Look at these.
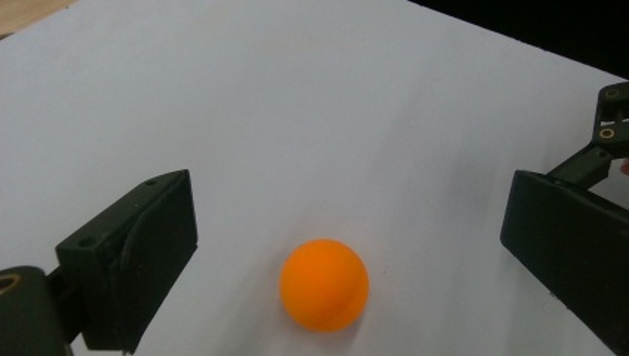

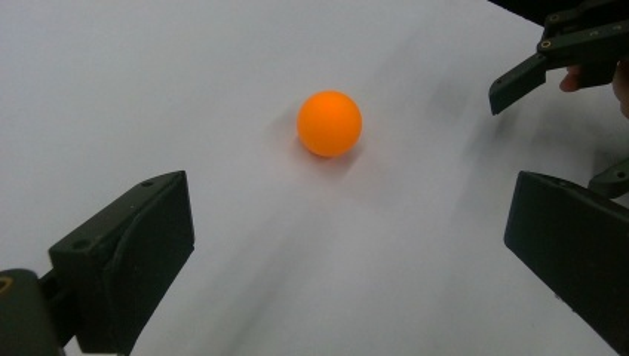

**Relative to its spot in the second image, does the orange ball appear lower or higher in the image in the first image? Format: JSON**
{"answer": "lower"}

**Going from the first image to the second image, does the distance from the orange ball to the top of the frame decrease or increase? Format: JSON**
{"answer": "decrease"}

